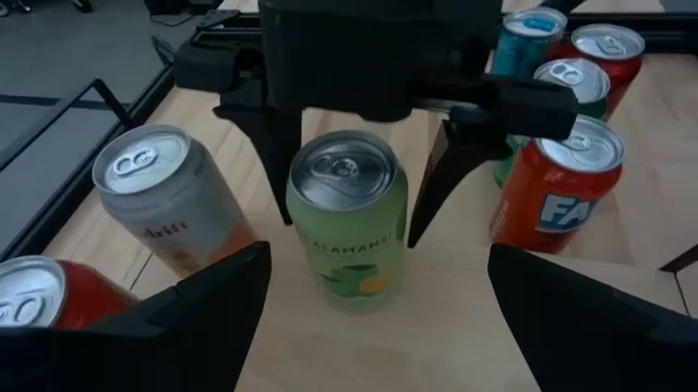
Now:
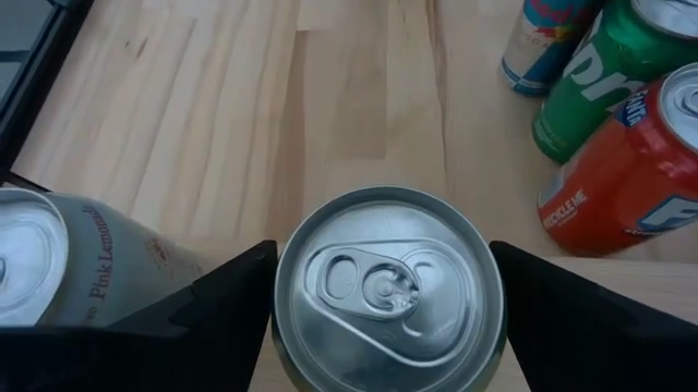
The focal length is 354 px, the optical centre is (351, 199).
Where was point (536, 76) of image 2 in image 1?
hidden
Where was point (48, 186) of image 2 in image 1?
hidden
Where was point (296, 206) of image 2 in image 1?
hidden
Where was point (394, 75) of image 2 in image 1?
[396, 128]
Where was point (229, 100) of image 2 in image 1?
hidden
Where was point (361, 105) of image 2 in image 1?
hidden
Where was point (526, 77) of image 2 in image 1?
hidden
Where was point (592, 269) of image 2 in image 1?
hidden
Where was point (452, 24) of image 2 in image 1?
hidden
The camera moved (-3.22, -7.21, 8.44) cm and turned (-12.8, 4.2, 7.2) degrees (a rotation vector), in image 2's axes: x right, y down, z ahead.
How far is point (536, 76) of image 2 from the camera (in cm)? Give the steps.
In image 1: hidden, so can't triangulate
Depth ≈ 27.8 cm
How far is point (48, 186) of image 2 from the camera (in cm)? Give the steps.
In image 1: hidden, so can't triangulate
Depth ≈ 30.7 cm
